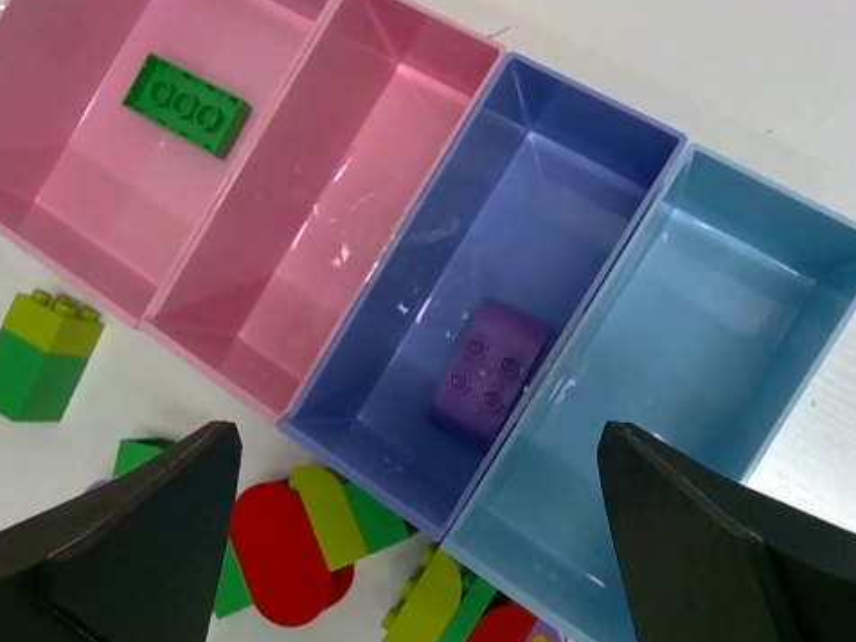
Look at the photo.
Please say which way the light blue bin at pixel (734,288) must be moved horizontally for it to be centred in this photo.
left
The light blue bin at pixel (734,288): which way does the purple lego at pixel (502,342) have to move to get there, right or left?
right
